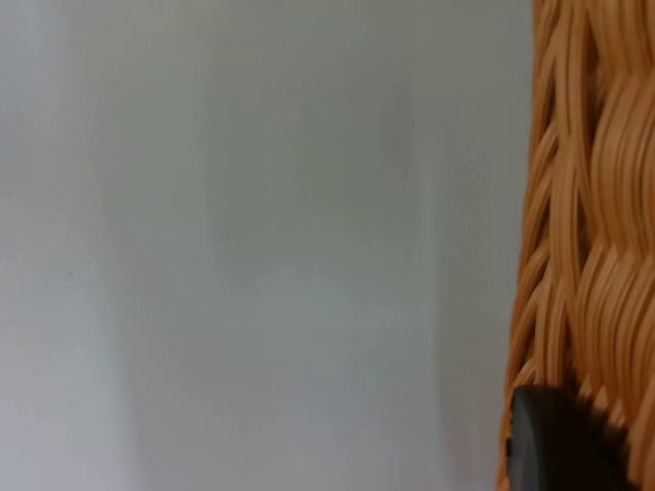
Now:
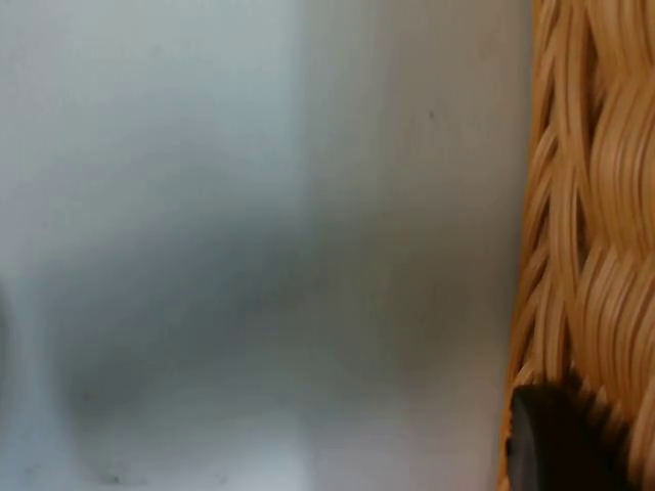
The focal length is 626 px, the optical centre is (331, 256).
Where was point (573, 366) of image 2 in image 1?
moved
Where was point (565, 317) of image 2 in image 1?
moved
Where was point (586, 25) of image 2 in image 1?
moved
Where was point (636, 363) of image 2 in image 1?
moved
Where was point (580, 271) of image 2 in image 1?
moved
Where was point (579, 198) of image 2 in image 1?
moved
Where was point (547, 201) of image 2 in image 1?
moved
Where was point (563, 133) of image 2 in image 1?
moved
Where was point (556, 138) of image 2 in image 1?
moved
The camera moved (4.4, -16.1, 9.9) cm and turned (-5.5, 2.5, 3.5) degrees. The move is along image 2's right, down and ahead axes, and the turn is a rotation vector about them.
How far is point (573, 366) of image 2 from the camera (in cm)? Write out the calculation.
Same point in image 1: it moved, so can't triangulate
Depth by eye ≈ 12.1 cm
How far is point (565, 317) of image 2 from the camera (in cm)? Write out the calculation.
Same point in image 1: it moved, so can't triangulate
Depth by eye ≈ 12.1 cm
